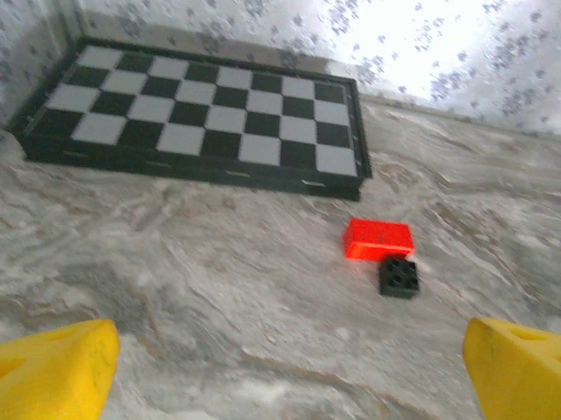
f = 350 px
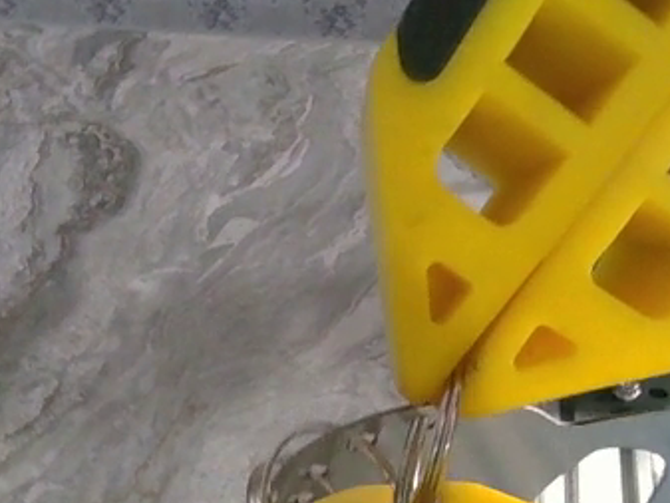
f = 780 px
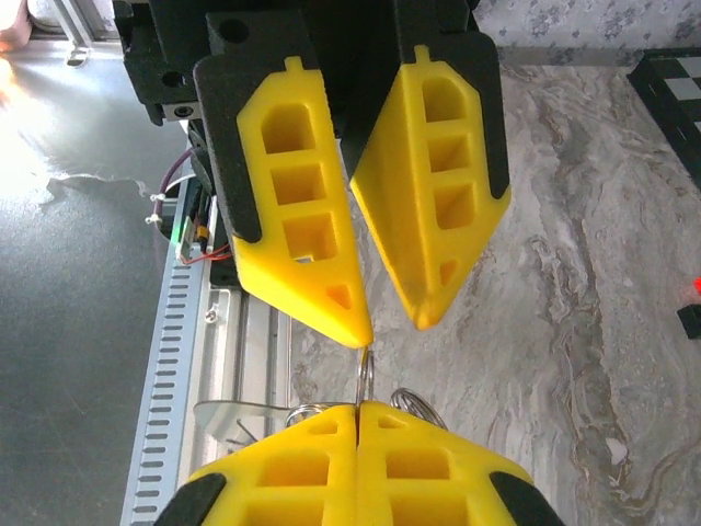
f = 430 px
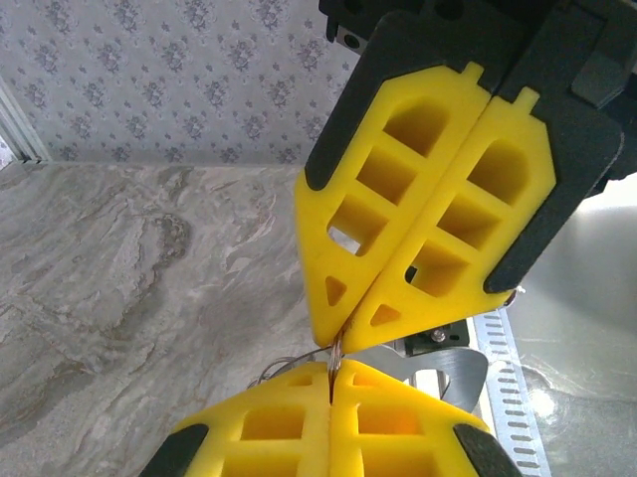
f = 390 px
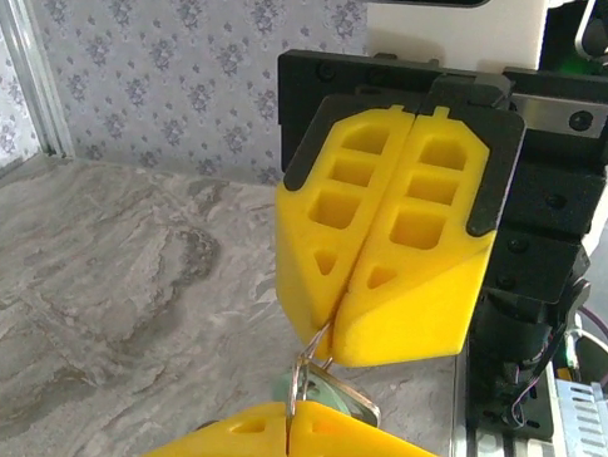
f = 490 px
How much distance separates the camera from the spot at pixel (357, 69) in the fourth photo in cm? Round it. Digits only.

8

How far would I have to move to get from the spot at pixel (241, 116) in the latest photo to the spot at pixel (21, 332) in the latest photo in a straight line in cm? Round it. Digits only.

46

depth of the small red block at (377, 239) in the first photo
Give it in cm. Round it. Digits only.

32

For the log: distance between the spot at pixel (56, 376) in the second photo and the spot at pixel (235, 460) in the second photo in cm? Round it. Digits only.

12

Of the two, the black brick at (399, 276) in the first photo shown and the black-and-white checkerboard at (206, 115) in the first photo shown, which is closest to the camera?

black brick

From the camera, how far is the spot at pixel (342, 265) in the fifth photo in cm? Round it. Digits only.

11

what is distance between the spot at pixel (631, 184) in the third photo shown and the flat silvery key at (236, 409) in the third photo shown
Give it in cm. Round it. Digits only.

52

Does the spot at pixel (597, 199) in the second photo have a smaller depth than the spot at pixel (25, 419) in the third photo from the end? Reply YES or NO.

YES.

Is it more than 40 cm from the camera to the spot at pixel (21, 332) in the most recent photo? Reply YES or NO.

YES.

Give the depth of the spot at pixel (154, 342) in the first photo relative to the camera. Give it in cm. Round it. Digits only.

27

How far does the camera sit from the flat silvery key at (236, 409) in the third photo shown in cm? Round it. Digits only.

37

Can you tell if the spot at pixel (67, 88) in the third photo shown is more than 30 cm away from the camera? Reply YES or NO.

YES.

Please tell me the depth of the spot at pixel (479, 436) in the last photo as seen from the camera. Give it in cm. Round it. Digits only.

42

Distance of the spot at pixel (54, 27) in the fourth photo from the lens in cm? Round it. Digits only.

64

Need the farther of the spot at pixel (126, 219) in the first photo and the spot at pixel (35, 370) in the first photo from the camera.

spot at pixel (126, 219) in the first photo

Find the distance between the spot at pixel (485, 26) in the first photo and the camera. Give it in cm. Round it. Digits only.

44

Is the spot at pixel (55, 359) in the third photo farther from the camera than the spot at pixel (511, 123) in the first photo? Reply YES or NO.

NO.

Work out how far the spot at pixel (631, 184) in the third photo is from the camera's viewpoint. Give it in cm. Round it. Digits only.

53

